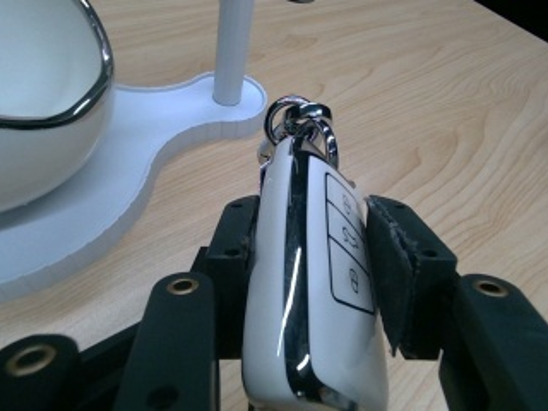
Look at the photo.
Distance of the white stand at (86, 213) from camera < 9cm?
Answer:
No
which of the white car key fob at (312, 274) and the upright white post at (232, 47) does the camera see from farther away
Answer:
Ranking the white car key fob at (312, 274) and the upright white post at (232, 47) by depth, the farther comes out as the upright white post.
From the camera, how far is the spot at (290, 305), in centimetres?
Answer:
The spot at (290, 305) has a depth from the camera of 7.2cm.
Is the spot at (211, 172) nearer to the point the photo was taken from than the spot at (65, 209)?
Answer:
No
